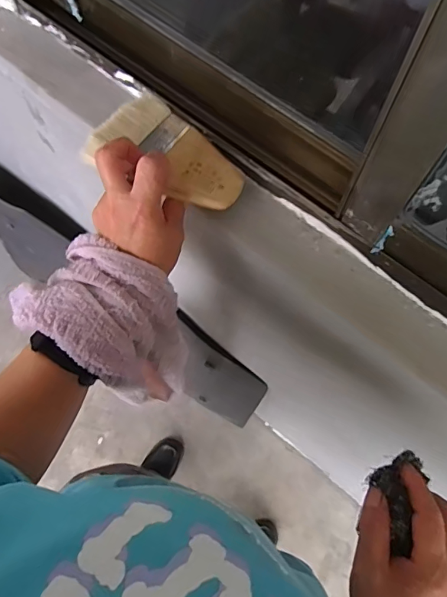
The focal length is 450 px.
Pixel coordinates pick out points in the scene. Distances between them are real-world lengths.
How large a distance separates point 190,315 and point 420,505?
0.481 meters

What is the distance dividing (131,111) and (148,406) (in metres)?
1.137

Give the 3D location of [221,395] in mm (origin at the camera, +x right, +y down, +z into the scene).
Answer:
(-5, 261, 1235)

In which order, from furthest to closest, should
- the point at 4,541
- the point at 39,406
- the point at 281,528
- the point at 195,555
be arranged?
the point at 281,528, the point at 39,406, the point at 195,555, the point at 4,541

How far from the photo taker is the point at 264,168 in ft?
1.364

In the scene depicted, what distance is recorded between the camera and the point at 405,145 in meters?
0.285

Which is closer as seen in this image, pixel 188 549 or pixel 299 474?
pixel 188 549

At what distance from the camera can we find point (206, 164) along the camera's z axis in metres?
0.410

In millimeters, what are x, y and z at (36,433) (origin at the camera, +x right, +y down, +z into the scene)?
(-152, 109, 372)

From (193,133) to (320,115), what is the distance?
14.4 cm

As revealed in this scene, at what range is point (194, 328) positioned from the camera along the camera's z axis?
2.610 ft

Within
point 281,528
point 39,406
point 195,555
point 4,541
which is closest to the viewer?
point 4,541

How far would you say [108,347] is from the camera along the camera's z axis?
0.368 m

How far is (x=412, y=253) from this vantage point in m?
0.365

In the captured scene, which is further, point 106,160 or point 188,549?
point 106,160

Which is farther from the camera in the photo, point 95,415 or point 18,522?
point 95,415

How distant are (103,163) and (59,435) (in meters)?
0.233

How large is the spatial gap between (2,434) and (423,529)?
0.325m

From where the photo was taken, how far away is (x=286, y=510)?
1325 mm

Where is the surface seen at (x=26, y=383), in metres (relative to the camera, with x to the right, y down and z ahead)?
(-0.158, 0.067, 0.364)

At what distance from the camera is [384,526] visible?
1.125ft

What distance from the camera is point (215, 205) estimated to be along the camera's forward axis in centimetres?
40.0

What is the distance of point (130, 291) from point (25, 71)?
31.8 centimetres
